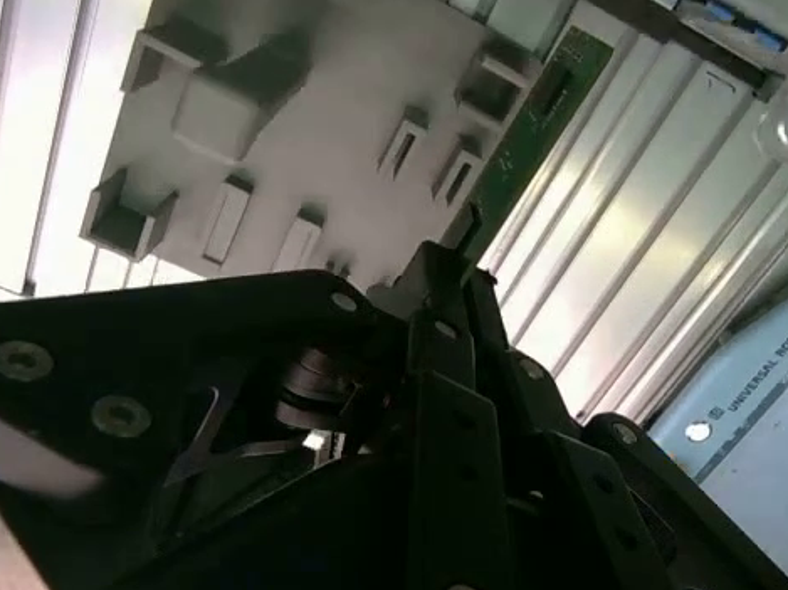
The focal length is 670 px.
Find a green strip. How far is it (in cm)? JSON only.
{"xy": [578, 61], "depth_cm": 15.5}
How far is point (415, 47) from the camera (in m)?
0.366
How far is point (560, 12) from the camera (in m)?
0.361
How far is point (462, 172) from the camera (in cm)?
38.3
